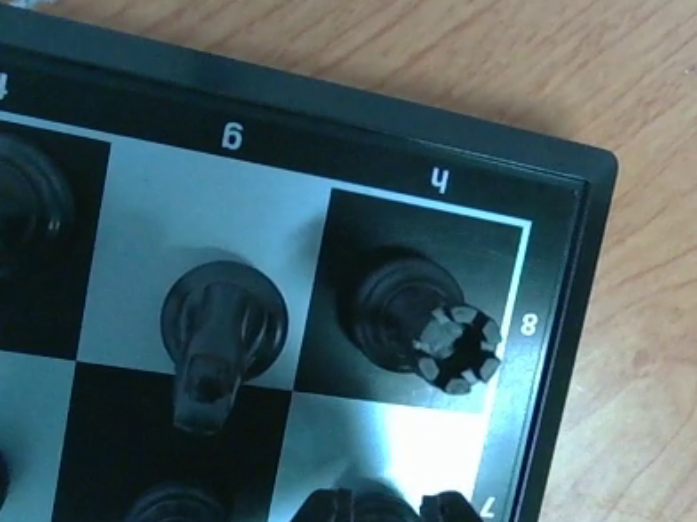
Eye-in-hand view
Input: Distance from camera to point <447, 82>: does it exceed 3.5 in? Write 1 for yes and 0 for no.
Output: 1
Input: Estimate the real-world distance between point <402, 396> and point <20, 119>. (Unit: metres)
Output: approx 0.068 m
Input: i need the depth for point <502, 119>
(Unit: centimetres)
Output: Roughly 12.6 cm from the viewpoint.
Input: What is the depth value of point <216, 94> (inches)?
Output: Depth: 4.0 in.
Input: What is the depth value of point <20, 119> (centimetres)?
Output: 9.6 cm, roughly.
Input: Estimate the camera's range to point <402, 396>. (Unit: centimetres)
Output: Roughly 11.0 cm from the viewpoint.
